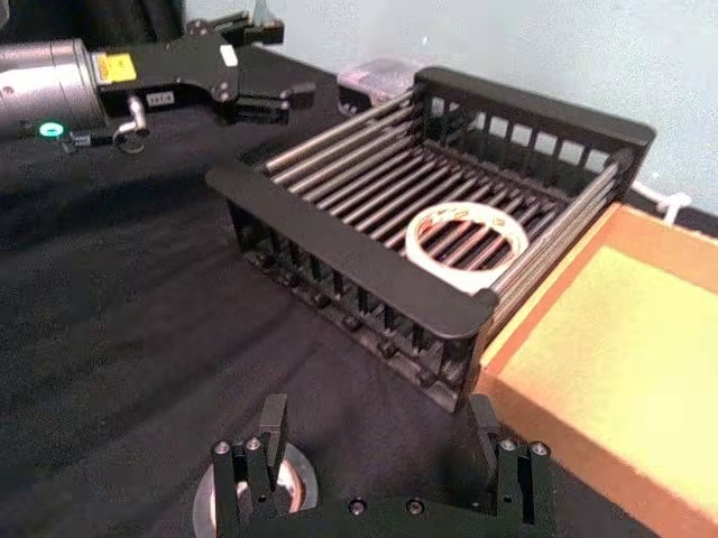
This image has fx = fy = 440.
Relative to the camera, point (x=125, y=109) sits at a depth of 316 mm.
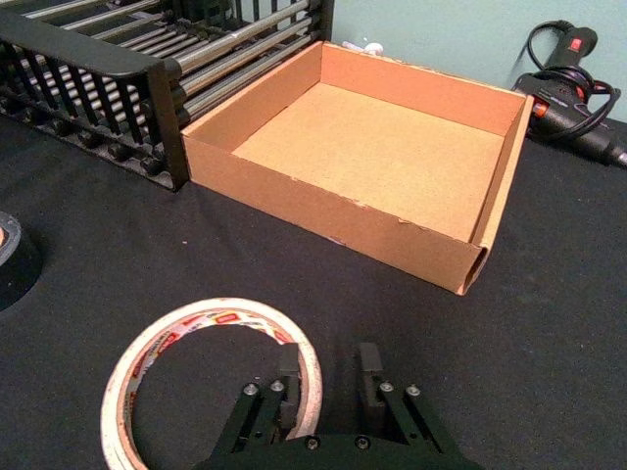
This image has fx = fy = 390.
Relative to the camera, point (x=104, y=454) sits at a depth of 155 mm.
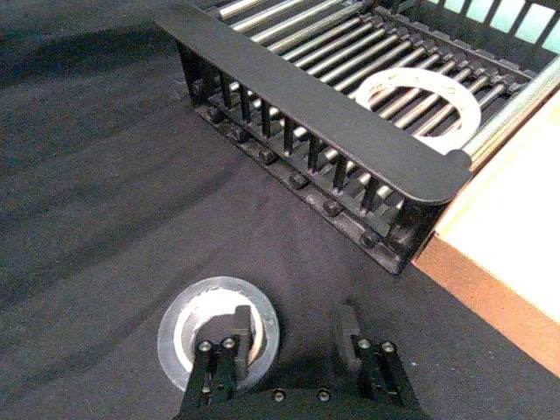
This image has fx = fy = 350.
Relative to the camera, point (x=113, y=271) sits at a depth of 214 mm.
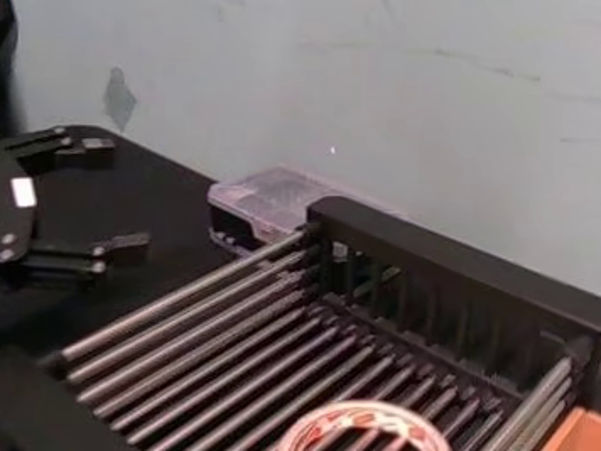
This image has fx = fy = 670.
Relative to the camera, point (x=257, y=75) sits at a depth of 628 mm.
